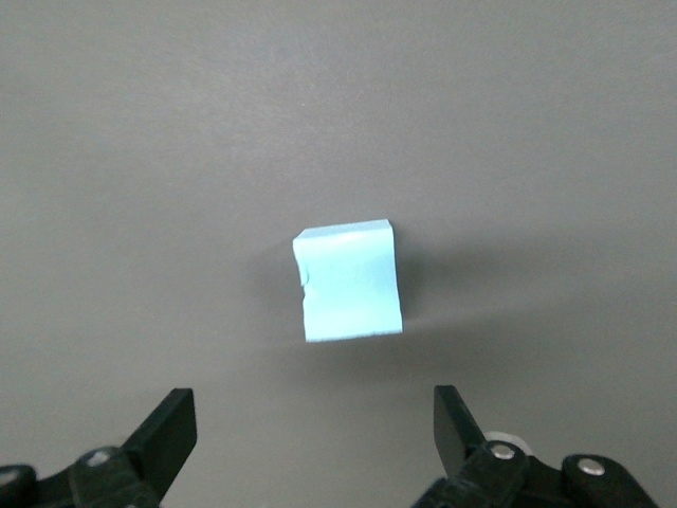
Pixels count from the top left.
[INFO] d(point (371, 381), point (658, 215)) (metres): 0.230
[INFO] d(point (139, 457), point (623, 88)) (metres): 0.327
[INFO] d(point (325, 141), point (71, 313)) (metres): 0.229
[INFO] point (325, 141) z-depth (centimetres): 27.6
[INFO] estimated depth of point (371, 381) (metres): 0.307
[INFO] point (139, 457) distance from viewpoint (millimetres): 113
